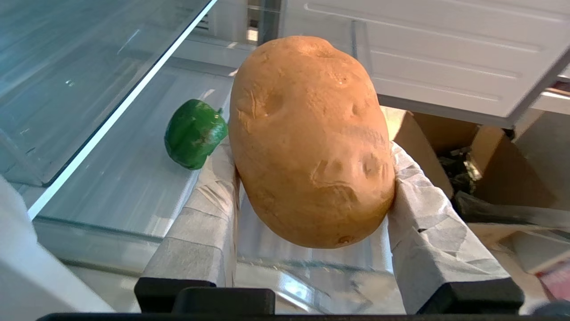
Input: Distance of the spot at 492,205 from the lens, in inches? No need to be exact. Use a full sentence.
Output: Along the camera's viewing axis, the spot at 492,205 is 45 in out.
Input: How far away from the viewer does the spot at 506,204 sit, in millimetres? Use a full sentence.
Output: The spot at 506,204 appears at a camera distance of 1129 mm.
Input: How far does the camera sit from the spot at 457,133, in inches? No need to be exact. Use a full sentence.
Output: The spot at 457,133 appears at a camera distance of 51 in.
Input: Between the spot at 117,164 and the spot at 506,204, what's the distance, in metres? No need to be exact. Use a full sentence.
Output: Taking depth into account, the spot at 117,164 and the spot at 506,204 are 1.34 m apart.
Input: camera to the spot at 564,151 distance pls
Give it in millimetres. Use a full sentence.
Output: The distance between the lens and the spot at 564,151 is 1015 mm.
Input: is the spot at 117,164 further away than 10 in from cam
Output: yes
